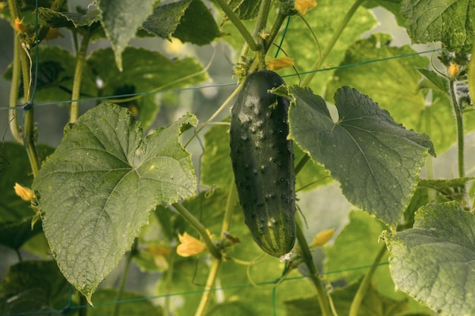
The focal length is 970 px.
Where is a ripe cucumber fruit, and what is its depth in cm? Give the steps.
Position in the image: (264, 163)
Opposite edges: (255, 72), (273, 255)
Size in the image = sqrt((273 - 255)**2 + (255 - 72)**2) = 184 px
Actual size ~ 13.7 cm
Depth = focal length * actual size / size in the image = 970 * 13.7 / 184 = 72.2 cm
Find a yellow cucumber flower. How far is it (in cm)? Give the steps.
Position in the image: (279, 63)
Opposite edges: (266, 65), (293, 61)
Size in the image = sqrt((293 - 266)**2 + (65 - 61)**2) = 27 px
Actual size ~ 2.1 cm
Depth = focal length * actual size / size in the image = 970 * 2.1 / 27 = 75.4 cm
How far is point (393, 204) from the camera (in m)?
0.664
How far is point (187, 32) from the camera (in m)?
0.925
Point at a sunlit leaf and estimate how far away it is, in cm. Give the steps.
Position in the image: (360, 150)
Opposite edges: (292, 88), (412, 194)
Size in the image = sqrt((412 - 292)**2 + (194 - 88)**2) = 160 px
Actual size ~ 11.2 cm
Depth = focal length * actual size / size in the image = 970 * 11.2 / 160 = 67.9 cm
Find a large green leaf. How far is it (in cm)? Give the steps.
Position in the image: (107, 189)
Opposite edges: (58, 266), (187, 114)
Size in the image = sqrt((187 - 58)**2 + (266 - 114)**2) = 199 px
Actual size ~ 15.0 cm
Depth = focal length * actual size / size in the image = 970 * 15.0 / 199 = 73.1 cm
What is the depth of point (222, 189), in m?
1.002
